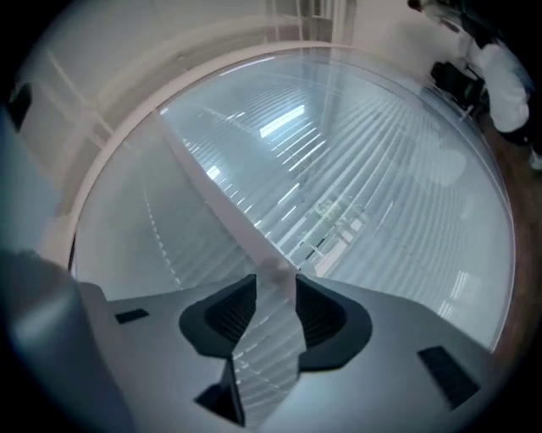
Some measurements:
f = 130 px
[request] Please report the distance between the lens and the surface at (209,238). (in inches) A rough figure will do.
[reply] about 9 in
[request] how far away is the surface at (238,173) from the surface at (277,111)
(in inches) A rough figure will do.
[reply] about 9 in
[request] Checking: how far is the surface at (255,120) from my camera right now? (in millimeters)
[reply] about 307 mm
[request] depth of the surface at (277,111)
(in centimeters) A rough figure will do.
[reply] about 31 cm
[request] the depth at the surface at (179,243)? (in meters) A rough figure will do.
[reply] about 0.22 m
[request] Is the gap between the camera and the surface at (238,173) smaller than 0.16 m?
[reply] no
